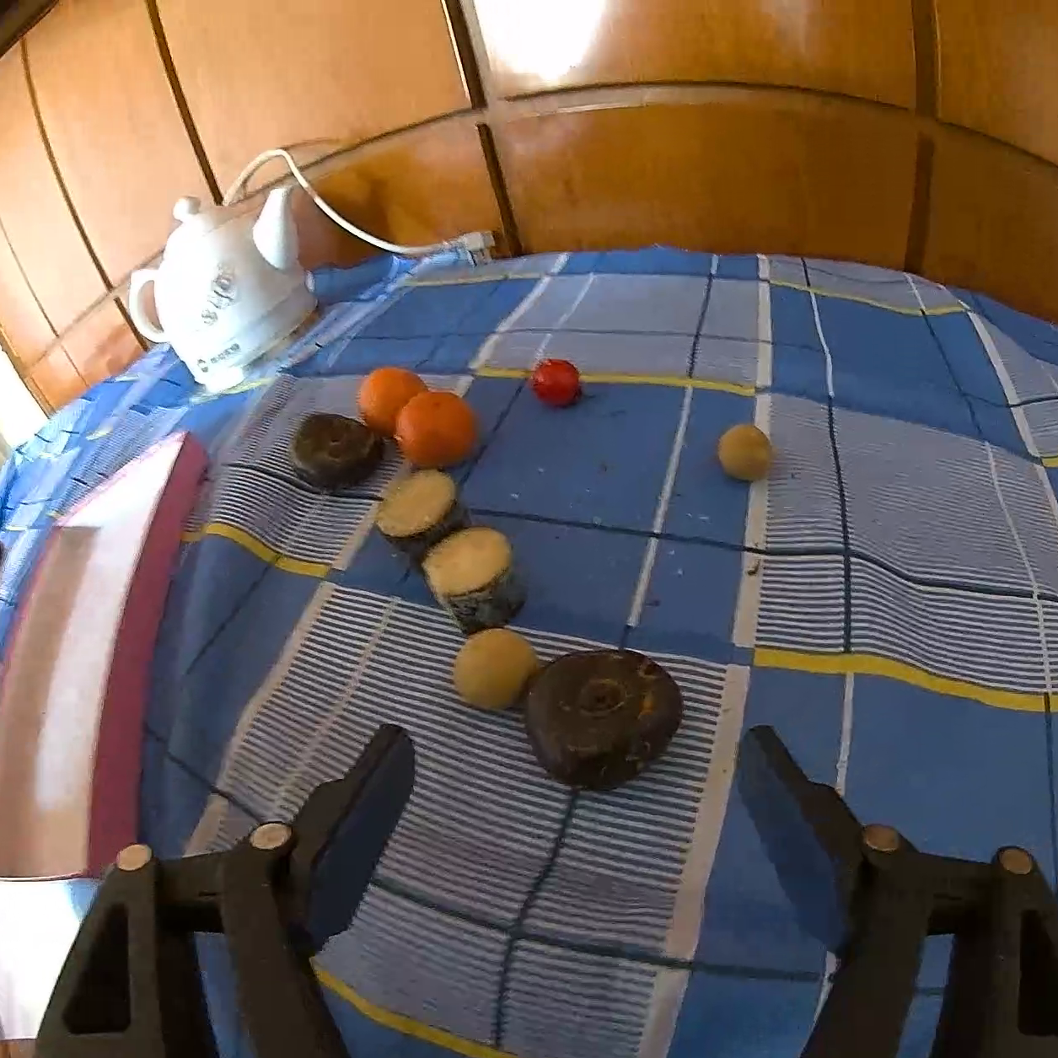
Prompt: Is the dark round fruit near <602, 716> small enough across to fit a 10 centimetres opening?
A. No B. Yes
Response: B.

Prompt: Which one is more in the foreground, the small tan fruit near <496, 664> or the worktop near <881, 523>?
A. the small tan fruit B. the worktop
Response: A.

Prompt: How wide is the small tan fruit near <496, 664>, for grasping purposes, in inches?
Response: 0.9 inches

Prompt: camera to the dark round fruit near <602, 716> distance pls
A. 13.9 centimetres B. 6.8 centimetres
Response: A.

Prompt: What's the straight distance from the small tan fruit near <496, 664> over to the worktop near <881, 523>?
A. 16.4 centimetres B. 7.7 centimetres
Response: A.

